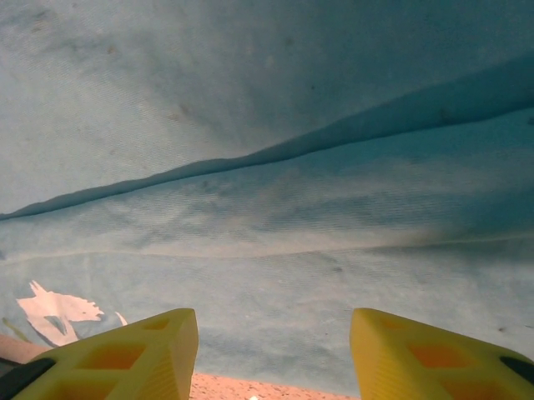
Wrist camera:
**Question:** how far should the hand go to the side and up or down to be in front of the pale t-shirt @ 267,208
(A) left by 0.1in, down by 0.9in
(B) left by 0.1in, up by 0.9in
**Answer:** B

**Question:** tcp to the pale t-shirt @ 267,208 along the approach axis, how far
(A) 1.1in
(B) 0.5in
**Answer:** A

